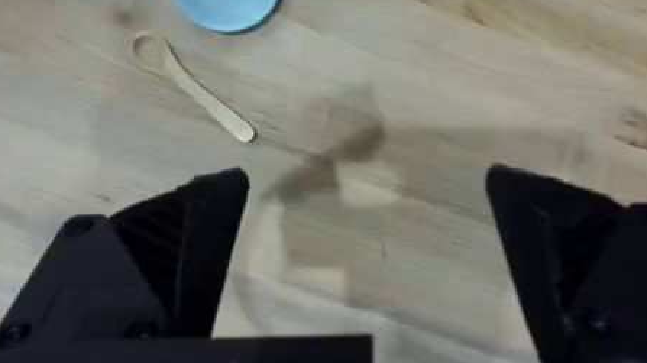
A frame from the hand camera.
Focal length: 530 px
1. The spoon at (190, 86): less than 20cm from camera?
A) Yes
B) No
B)
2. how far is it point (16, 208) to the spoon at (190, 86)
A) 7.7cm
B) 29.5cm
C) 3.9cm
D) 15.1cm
D)
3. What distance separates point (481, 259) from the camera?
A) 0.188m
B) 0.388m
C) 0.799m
B)
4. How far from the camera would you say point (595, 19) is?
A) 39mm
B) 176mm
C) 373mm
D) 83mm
C)
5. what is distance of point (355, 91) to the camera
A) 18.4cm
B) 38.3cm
B)
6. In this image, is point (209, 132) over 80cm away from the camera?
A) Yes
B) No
B)
